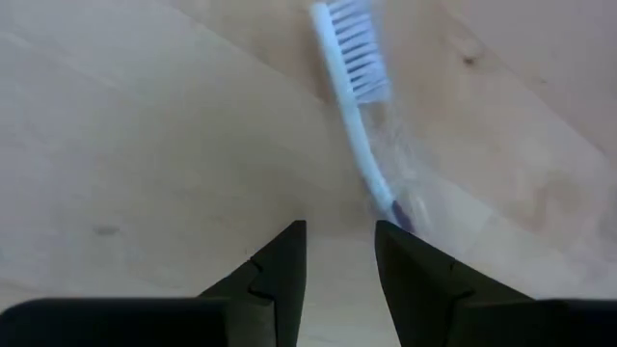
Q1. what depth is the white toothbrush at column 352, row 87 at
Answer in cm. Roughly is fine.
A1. I'd say 10cm.

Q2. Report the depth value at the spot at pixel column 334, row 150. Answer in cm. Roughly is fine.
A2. It's about 11cm away.

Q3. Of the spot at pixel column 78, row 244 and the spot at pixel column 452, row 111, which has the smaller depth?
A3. The spot at pixel column 78, row 244 is closer to the camera.

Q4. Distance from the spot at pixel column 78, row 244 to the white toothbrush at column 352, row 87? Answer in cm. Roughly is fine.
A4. 10cm or so.

